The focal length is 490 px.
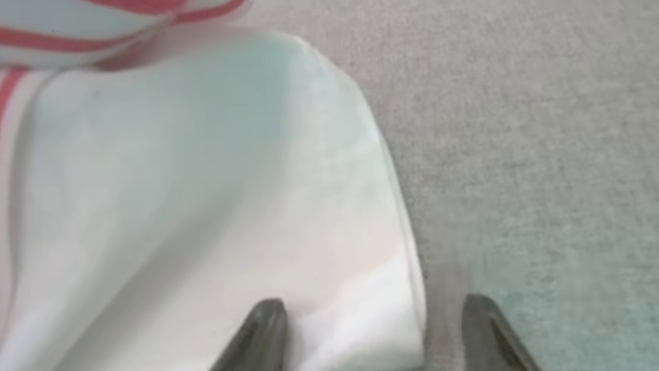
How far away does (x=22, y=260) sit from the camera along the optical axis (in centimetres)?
10.4

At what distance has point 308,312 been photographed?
10.3 centimetres

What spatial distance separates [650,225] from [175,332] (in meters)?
0.104

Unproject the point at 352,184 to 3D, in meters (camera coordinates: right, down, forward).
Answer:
(0.005, 0.000, 0.119)

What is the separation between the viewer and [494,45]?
6.40 inches

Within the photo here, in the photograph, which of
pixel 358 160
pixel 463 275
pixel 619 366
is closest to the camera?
pixel 619 366

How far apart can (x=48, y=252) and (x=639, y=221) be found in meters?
0.123

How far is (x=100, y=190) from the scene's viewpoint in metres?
0.108

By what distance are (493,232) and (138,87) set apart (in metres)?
0.083

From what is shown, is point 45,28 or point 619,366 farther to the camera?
point 45,28

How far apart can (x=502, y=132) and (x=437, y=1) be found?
0.287 feet

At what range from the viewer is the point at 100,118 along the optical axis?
0.111 m

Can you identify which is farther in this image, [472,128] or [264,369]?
[472,128]

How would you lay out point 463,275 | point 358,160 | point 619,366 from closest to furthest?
1. point 619,366
2. point 463,275
3. point 358,160

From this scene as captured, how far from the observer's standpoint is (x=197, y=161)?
118 mm

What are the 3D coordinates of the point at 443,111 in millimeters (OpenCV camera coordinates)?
(32, -21, 144)

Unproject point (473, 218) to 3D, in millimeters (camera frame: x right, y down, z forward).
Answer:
(33, 8, 112)

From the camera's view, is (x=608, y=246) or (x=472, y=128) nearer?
(x=608, y=246)

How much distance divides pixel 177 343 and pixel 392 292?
0.048m

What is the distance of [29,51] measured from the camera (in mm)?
105

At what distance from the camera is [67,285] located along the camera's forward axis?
101mm

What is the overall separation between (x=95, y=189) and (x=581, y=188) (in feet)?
0.349

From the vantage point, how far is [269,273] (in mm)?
112
